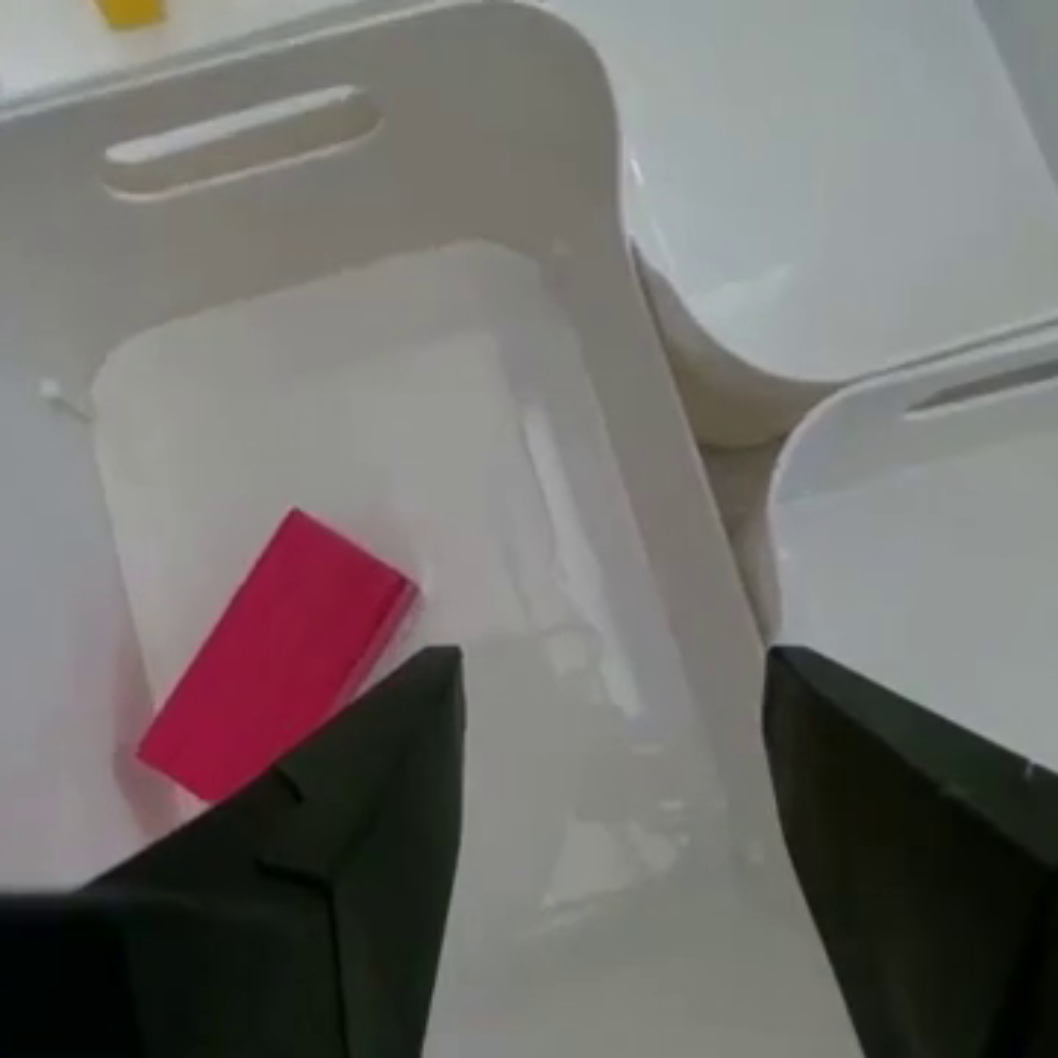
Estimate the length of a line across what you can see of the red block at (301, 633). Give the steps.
Actual size ≈ 6.1 cm
Edge pixels: (195, 794), (361, 544)
Size in pixels = √((361 - 195)² + (794 - 544)²) = 300 px
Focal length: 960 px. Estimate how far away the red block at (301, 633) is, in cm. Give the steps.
Distance = focal length × actual size / size in pixels = 960 × 6.1 / 300 = 19.5 cm
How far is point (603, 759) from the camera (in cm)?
22.7
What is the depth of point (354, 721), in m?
0.08
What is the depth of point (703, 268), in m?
0.25
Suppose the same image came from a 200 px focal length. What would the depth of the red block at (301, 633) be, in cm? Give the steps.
Distance = focal length × actual size / size in pixels = 200 × 6.1 / 300 = 4.1 cm
